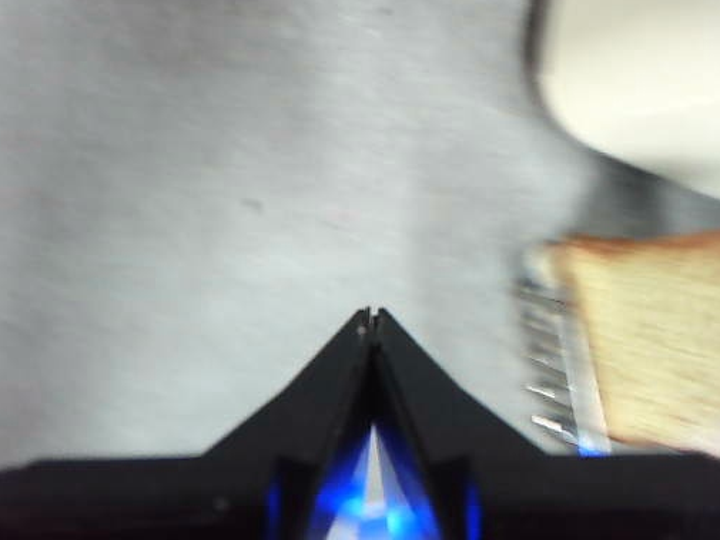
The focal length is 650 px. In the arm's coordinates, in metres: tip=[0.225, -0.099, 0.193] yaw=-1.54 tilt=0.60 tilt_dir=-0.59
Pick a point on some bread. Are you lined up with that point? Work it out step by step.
Bread: pixel (700, 319)
Where the gripper would land if lowered straight down: (227, 300)
Error right in the picture ≈ 0.203 m
Error up in the picture ≈ -0.009 m
Picture right, in the arm's axes = (cos(yaw), sin(yaw)) = (cos(-1.54), sin(-1.54)) = (0.031, -1.000)
Picture up, in the arm's axes = (-sin(yaw), cos(yaw)) = (1.000, 0.031)
Move = error right × picture right + error up × picture up = 0.203 × (0.031, -1.000) + (-0.009) × (1.000, 0.031) = (-0.003, -0.203) m
New position = tip + move = (0.225, -0.099) + (-0.003, -0.203) = (0.222, -0.302) m
Length of the move = √((-0.003)² + (-0.203)²) = 0.203 m
Lined up (within 0.02 m)? 0.203 ≥ 0.02, so no
